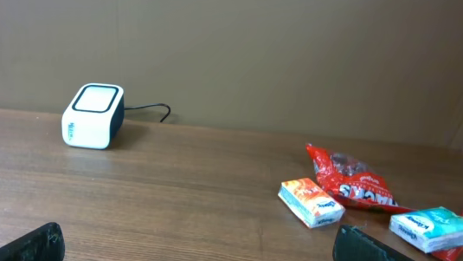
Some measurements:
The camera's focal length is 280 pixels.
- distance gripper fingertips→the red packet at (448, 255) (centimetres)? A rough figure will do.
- roughly 39cm
